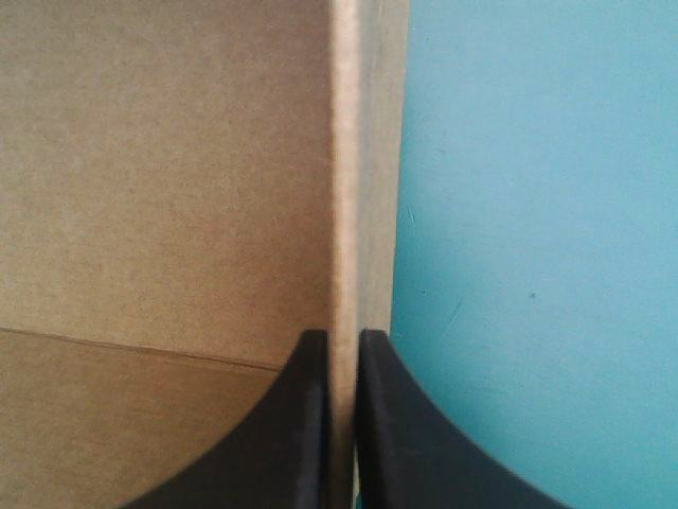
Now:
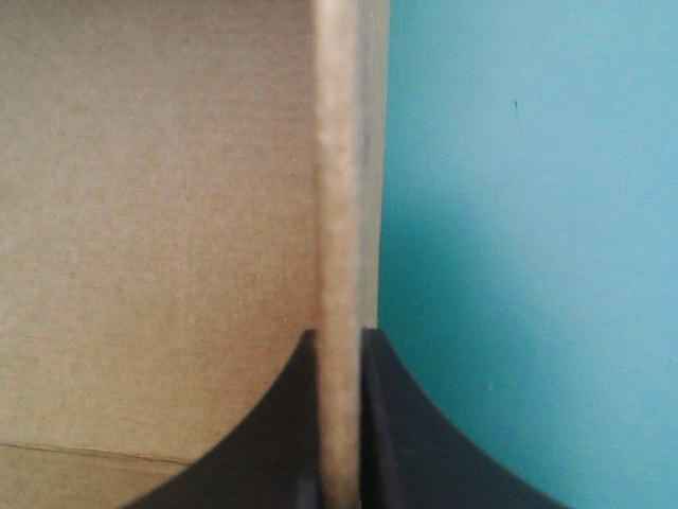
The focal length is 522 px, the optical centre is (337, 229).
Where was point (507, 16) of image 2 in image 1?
out of view
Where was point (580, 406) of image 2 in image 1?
[626, 321]
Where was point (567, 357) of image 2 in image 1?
[619, 270]
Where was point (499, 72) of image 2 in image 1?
out of view
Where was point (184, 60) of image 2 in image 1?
out of view
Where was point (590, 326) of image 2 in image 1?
[649, 237]
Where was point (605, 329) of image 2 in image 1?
[664, 241]
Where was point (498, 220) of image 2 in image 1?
[563, 113]
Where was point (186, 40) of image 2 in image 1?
out of view
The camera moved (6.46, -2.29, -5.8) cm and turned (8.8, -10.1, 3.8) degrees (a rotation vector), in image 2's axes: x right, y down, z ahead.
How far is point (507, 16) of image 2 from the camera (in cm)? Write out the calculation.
In image 1: out of view, so can't triangulate
Depth by eye ≈ 32.1 cm
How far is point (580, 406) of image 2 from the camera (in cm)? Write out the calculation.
In image 1: (626, 321)
Lens distortion: small
Without the rotation = (626, 321) rotated by (-8.8, 10.1, -3.8) degrees = (786, 398)
Parallax in x = 786 - 580 = 206 px
Pixels from centre = 786 - 337 = 449 px
Depth = (focal length · move right - pixels from centre · move ahead) / parallax = (522 · 6.46 - 449 · (-5.8)) / 206 = (3372.12 - (-2604.2)) / 206 = 5976.32 / 206 = 29.0 cm
